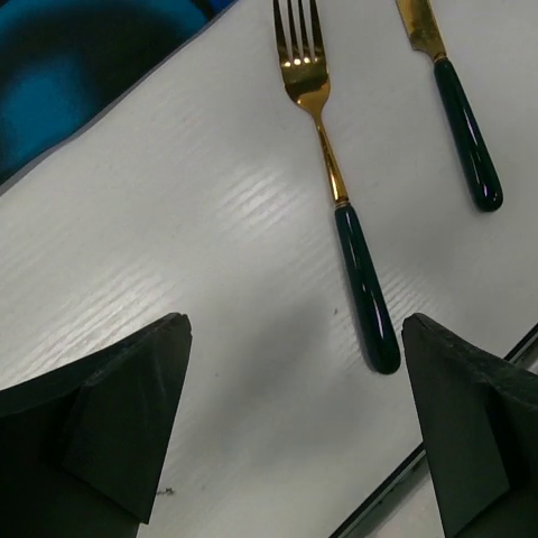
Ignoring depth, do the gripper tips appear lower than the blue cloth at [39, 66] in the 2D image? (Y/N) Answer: Y
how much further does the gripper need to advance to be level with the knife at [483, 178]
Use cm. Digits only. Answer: 9.7
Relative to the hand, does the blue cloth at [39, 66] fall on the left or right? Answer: left
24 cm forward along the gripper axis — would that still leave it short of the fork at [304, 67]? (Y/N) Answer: N
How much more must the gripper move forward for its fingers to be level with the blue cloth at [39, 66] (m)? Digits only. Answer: 0.119
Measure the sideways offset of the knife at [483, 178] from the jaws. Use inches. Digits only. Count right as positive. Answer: +3.7
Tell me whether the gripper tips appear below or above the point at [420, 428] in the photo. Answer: above
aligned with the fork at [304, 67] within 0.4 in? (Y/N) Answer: N
